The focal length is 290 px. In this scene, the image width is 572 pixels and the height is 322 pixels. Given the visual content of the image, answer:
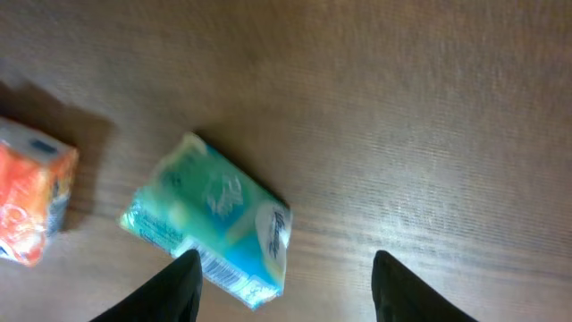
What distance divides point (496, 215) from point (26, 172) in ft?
0.820

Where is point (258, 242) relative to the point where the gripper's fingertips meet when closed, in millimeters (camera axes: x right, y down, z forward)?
(-11, 2, 33)

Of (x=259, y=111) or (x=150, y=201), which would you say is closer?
(x=150, y=201)

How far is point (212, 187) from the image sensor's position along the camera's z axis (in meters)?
0.131

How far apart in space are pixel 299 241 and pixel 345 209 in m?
0.036

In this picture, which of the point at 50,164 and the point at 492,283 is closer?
the point at 50,164

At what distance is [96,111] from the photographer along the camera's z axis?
5.83 inches

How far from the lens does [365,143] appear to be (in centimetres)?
15.2

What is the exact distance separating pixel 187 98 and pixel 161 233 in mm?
67

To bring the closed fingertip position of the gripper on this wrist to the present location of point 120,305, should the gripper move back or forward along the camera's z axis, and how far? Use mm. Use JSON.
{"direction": "back", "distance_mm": 34}

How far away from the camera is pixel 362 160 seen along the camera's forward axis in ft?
0.514

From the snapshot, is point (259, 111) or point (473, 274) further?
point (473, 274)

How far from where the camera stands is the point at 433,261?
0.615ft

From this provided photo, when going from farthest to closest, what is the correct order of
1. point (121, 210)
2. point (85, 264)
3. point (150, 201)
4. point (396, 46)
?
point (85, 264) > point (121, 210) > point (396, 46) > point (150, 201)

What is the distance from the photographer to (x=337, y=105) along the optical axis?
143 millimetres

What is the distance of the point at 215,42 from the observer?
132mm

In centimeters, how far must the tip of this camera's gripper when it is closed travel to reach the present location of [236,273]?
3.5

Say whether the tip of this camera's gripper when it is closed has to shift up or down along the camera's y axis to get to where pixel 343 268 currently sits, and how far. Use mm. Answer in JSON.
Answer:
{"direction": "down", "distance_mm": 37}

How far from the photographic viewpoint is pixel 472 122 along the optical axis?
14.6 cm

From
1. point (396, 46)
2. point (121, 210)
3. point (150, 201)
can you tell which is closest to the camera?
point (150, 201)

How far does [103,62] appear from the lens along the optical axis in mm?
137

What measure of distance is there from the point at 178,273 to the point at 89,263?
0.536 ft

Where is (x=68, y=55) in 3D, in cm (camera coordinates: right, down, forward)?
(-10.2, -5.0, 13.6)

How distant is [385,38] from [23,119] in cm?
18.6

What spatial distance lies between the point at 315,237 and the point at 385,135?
76 millimetres

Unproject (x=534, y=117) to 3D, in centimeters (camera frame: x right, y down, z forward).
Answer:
(12.6, -2.1, 14.3)

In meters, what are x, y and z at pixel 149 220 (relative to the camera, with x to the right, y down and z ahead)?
(-0.051, 0.023, 0.110)
